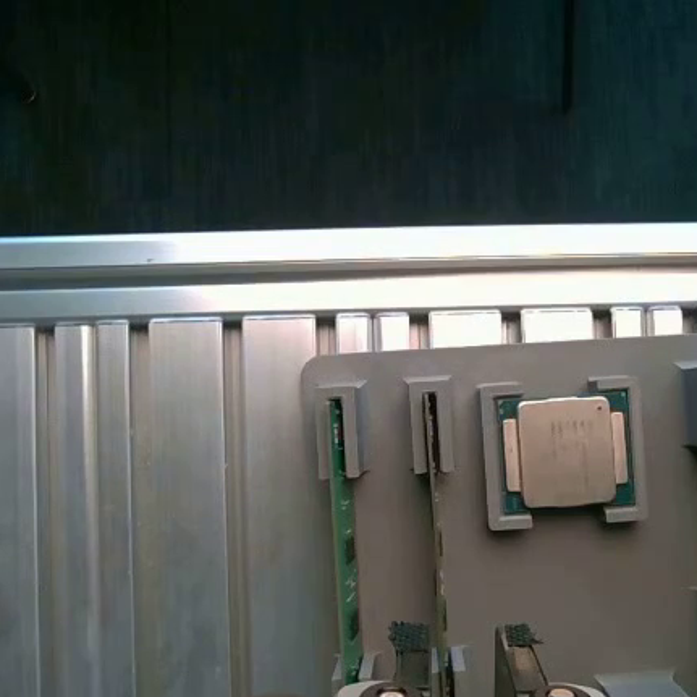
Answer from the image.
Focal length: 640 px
Camera-to-small square silver processor chip seen at (566, 440) range? Roughly is fine.
Answer: The small square silver processor chip seen at (566, 440) sits about 10 in away.
